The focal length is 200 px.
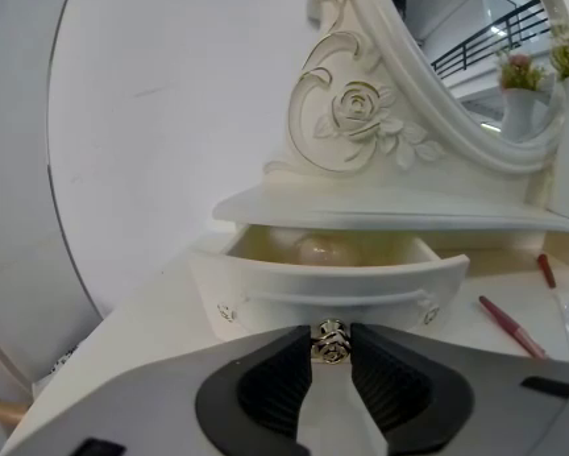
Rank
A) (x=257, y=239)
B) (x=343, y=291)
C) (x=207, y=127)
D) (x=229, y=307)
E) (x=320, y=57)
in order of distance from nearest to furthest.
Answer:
(x=343, y=291) < (x=229, y=307) < (x=257, y=239) < (x=320, y=57) < (x=207, y=127)

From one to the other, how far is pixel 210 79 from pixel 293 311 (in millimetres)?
311

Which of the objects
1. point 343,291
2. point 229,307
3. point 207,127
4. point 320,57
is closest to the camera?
point 343,291

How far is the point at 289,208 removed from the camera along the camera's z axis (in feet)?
0.494

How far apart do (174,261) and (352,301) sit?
0.829ft

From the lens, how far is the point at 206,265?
4.73 inches

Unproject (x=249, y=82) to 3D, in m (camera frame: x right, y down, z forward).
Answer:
(-0.054, -0.190, 0.235)

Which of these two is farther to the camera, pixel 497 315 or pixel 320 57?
pixel 320 57

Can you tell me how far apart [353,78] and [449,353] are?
28.1 cm

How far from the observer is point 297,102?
219mm

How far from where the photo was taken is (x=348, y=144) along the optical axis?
227mm

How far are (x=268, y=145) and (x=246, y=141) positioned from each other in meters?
0.031

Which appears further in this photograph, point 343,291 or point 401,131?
point 401,131

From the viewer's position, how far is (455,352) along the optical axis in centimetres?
4.9

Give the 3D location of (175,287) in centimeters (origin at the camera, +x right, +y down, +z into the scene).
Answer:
(-12.2, 6.4, 21.1)

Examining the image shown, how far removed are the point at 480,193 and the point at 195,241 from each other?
0.462 m

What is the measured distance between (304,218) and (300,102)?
0.165m

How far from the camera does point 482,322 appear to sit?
0.110 m

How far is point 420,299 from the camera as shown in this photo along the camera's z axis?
9.5 centimetres

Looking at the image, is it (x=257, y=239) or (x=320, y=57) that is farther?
(x=320, y=57)

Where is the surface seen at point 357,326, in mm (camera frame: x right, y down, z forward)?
(36, 51, 91)

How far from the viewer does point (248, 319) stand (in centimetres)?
11.6

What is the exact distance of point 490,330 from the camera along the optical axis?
100mm
